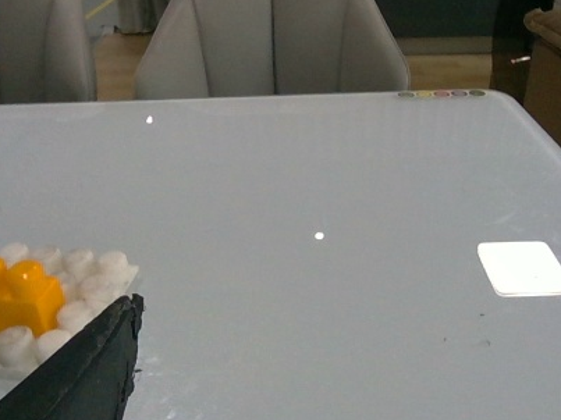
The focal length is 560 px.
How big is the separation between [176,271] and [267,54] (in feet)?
2.009

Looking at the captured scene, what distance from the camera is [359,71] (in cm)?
96.9

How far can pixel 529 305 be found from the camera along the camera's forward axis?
1.557 feet

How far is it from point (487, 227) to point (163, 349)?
0.346 metres

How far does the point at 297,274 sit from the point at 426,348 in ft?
0.450

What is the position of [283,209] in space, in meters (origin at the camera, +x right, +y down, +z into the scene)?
(0.003, -0.001, 0.617)

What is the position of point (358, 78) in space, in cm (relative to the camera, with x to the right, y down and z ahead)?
(13.9, -23.5, 97.4)

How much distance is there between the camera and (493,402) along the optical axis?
39.5 cm

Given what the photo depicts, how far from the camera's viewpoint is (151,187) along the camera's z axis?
0.669 metres

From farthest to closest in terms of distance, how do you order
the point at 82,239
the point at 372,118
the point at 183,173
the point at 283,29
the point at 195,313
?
the point at 283,29
the point at 372,118
the point at 183,173
the point at 82,239
the point at 195,313

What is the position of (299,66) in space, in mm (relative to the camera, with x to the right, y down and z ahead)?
(36, -269, 1020)

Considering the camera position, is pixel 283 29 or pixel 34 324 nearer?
pixel 34 324

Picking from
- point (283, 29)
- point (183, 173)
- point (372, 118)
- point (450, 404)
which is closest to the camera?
point (450, 404)

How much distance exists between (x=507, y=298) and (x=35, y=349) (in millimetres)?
386

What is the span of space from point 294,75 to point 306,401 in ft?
2.427

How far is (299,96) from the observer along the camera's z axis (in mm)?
886

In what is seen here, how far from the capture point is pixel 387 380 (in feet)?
1.365

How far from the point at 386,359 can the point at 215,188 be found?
312 millimetres

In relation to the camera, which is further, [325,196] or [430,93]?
[430,93]

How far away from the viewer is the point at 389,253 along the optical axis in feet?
1.778

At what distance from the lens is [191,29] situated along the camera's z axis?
38.31 inches

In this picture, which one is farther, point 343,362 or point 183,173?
point 183,173

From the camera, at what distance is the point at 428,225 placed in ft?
1.896
